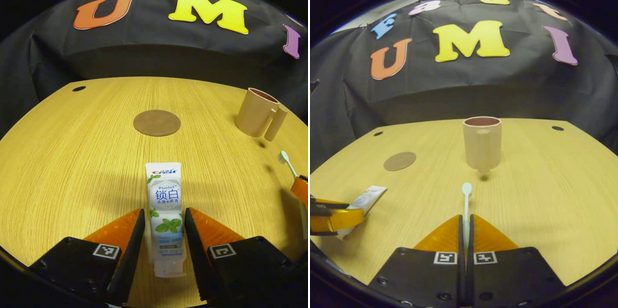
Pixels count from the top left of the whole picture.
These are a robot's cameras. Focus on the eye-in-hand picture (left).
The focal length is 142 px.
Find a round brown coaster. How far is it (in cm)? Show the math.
Position in the image: (156, 123)
Endpoints: (133, 123), (180, 123)
Apparent size = 180 - 133 = 47 px
Actual size: about 9.0 cm
Depth = focal length * actual size / apparent size = 142 * 9.0 / 47 = 27.2 cm
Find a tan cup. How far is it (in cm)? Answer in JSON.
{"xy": [256, 112], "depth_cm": 21.5}
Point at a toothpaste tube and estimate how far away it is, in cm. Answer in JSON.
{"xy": [164, 213], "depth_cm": 12.6}
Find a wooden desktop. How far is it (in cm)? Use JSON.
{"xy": [70, 155], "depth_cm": 18.6}
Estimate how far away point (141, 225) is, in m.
0.120
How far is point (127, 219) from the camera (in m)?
0.116
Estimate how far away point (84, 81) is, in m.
0.475
